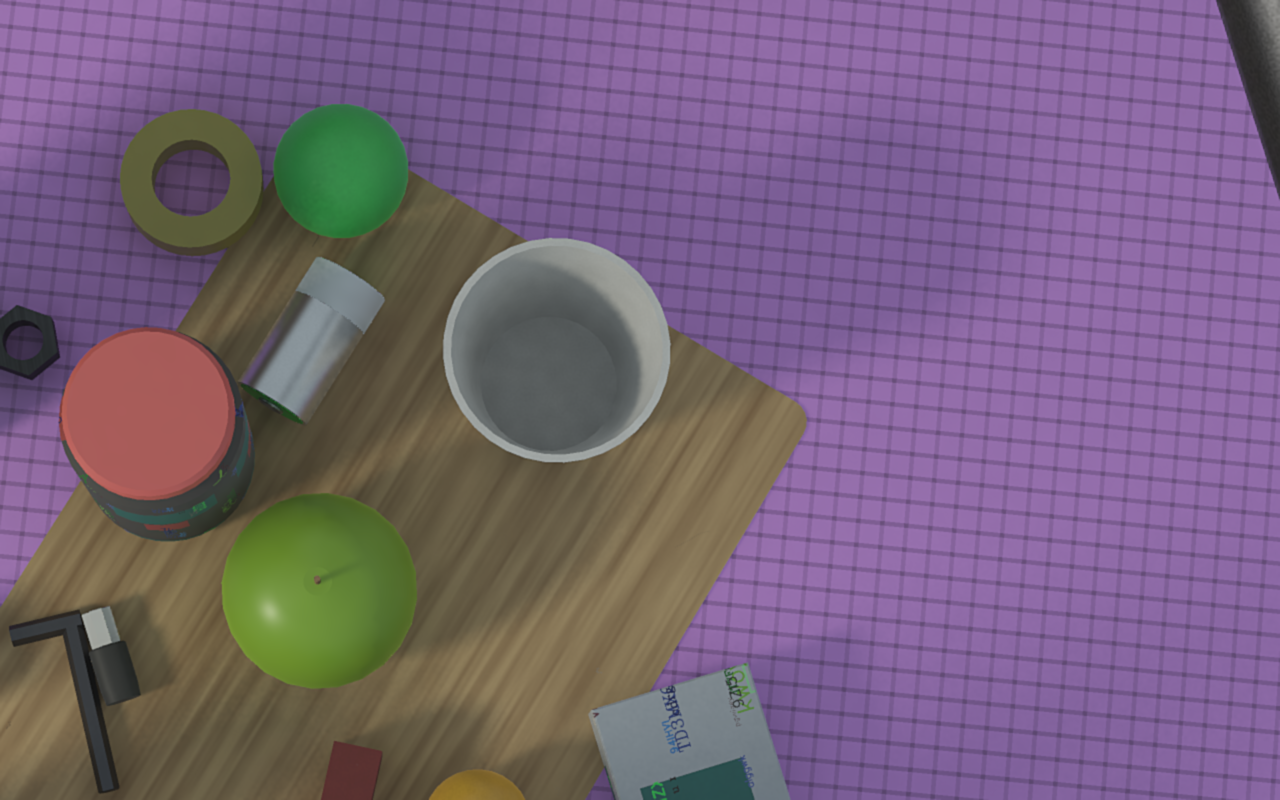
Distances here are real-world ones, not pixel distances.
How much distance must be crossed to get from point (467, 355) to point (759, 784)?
0.21 meters

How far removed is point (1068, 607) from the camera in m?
1.52

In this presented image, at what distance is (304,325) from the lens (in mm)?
1480

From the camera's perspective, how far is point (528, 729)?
149.4cm

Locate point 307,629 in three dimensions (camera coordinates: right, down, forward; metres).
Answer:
(-0.129, 0.089, 1.426)

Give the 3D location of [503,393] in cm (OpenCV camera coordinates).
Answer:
(-5.6, -0.3, 151.0)

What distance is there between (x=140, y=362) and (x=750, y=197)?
291 millimetres

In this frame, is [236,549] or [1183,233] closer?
[236,549]

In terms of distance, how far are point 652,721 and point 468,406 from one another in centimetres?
15.1

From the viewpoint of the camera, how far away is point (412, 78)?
153.3 cm

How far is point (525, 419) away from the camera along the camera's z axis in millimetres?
1509

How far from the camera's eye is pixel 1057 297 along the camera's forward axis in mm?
1535

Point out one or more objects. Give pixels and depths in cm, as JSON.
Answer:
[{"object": "cup", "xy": [556, 350], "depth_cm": 151.4}, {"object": "plug", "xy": [110, 658], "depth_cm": 147.4}]

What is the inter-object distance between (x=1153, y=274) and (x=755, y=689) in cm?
24.8

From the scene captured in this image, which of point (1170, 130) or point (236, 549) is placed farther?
point (1170, 130)

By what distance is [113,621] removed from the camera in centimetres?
148.0

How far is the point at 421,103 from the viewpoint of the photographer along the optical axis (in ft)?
5.02
